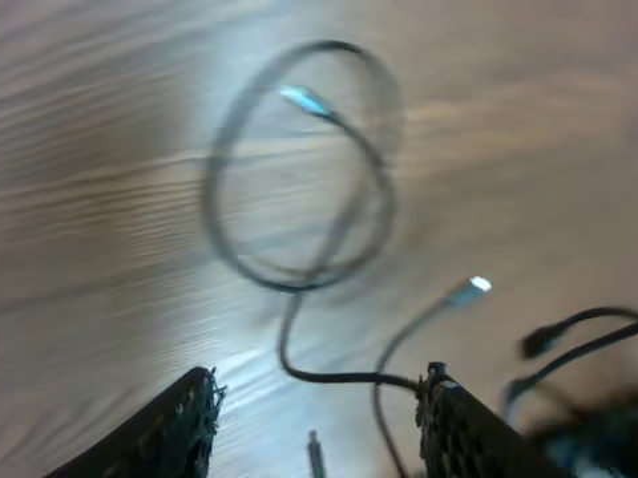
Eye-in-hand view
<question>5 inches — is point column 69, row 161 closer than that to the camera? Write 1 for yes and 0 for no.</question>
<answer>0</answer>
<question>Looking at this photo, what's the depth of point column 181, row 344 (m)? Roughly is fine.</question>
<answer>0.33 meters from the camera.</answer>
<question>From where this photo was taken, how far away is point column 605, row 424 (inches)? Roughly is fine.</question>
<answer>It's about 18 inches away.</answer>
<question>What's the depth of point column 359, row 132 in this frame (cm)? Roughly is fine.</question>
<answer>Somewhere near 32 centimeters.</answer>
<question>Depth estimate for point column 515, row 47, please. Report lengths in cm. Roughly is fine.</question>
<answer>34 centimeters.</answer>
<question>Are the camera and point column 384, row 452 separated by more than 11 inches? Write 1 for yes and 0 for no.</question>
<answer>1</answer>
